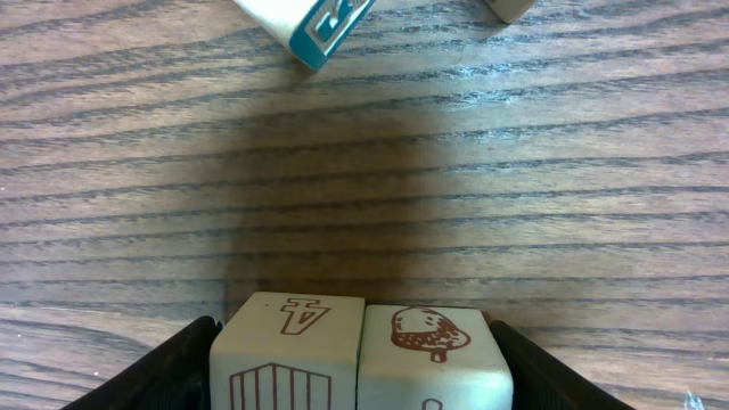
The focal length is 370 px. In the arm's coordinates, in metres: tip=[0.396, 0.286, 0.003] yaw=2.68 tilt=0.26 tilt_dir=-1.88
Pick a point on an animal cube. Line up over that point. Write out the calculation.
Animal cube: pixel (285, 349)
Going straight down, the gripper lands at: (360, 339)
Gap right in the picture ≈ -0.013 m
Gap up in the picture ≈ 0.009 m (measured in the arm's xy plane; from this camera angle, the point appears below the landing spot)
Picture right, in the arm's axes = (cos(yaw), sin(yaw)) = (cos(2.68), sin(2.68)) = (-0.895, 0.445)
Picture up, in the arm's axes = (-sin(yaw), cos(yaw)) = (-0.445, -0.895)
Move = gap right × picture right + gap up × picture up = -0.013 × (-0.895, 0.445) + 0.009 × (-0.445, -0.895) = (0.008, -0.014) m
Target = tip + move = (0.396, 0.286) + (0.008, -0.014) = (0.404, 0.272) m
Distance to move = √(0.008² + (-0.014)²) = 0.016 m
Already lined up (within 0.02 m)? 0.016 < 0.02, so yes
